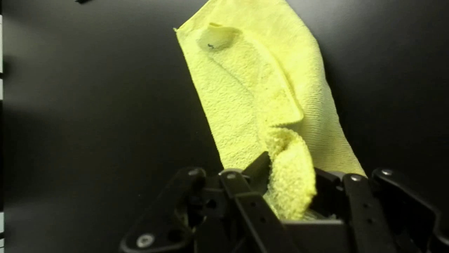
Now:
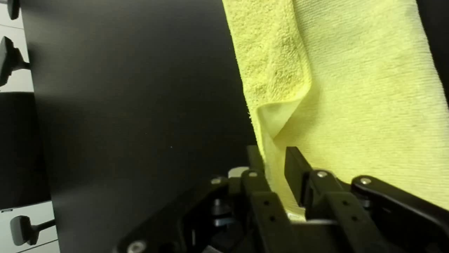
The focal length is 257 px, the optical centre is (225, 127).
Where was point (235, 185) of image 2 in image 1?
on the gripper
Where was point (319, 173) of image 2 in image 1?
on the gripper
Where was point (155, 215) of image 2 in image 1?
on the gripper
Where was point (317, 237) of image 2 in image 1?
on the gripper
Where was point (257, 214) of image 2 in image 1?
on the gripper
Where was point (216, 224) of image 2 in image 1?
on the gripper
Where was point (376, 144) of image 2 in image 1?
hidden
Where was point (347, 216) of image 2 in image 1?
on the gripper
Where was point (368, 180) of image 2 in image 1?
on the gripper
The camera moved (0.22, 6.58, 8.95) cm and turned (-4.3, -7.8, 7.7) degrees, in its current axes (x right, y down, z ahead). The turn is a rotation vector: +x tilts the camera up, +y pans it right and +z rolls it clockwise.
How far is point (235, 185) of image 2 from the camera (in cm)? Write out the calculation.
In image 1: it moves with the camera, so can't triangulate
Depth ≈ 12.7 cm
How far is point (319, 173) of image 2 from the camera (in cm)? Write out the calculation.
In image 1: it moves with the camera, so can't triangulate
Depth ≈ 12.8 cm
